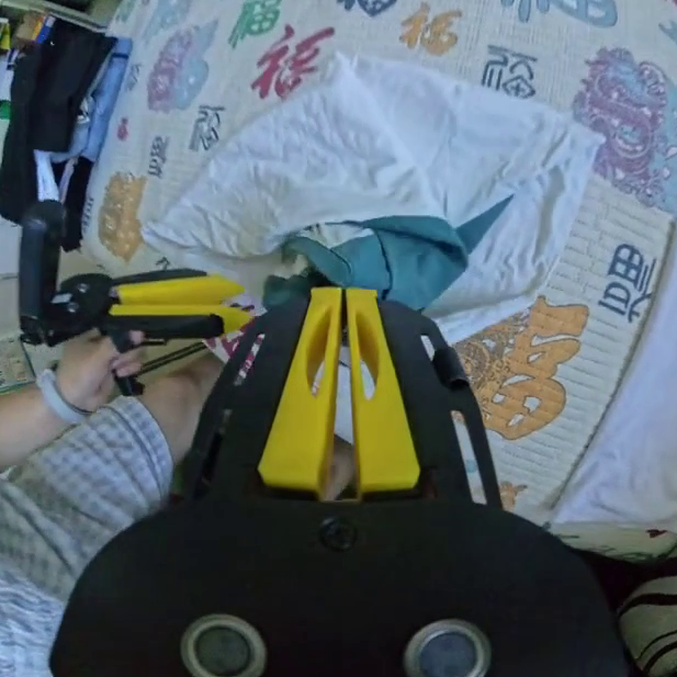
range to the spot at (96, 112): 0.357 metres
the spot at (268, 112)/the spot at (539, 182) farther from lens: the spot at (268, 112)
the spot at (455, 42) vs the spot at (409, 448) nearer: the spot at (409, 448)
